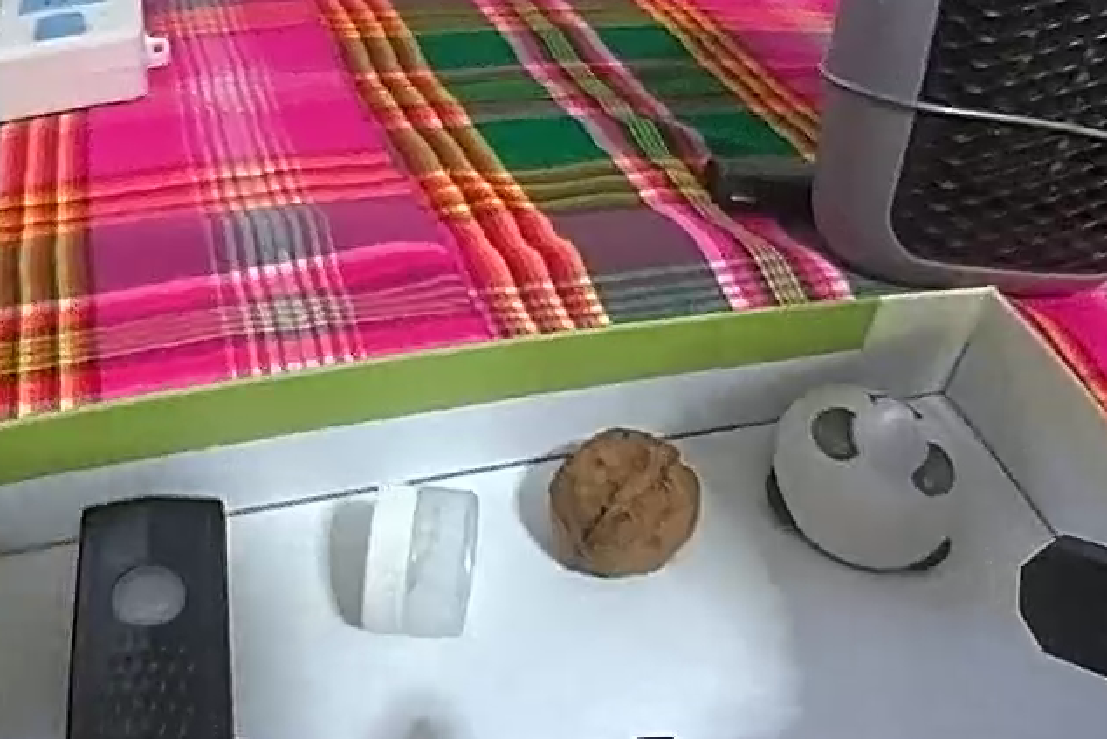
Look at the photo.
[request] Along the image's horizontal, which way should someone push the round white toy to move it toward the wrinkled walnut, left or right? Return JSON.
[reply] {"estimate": "left"}
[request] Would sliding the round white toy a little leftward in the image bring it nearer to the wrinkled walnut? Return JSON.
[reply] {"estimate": "yes"}
